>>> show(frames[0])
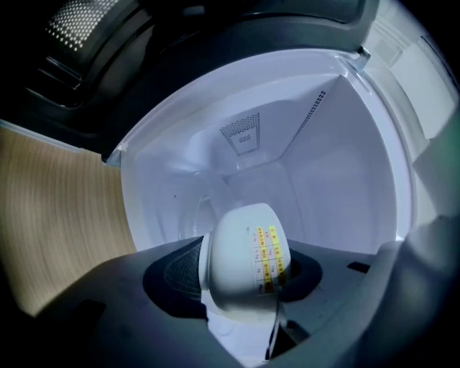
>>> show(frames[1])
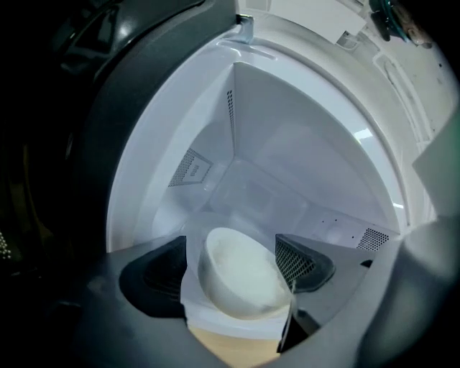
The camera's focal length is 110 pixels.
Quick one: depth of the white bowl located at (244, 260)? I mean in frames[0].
Somewhere near 60 mm.

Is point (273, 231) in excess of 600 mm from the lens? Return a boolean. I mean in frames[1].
False

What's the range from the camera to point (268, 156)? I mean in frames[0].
Its depth is about 254 mm.

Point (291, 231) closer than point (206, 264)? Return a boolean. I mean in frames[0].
False

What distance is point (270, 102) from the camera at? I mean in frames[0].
The depth is 63 mm.

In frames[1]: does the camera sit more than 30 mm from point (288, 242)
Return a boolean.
True

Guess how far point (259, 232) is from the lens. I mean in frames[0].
Roughly 71 mm.

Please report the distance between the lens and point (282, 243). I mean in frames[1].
I'd say 69 mm.

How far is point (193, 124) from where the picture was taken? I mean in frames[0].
Roughly 69 mm.

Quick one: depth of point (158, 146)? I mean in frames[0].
It's 77 mm away.

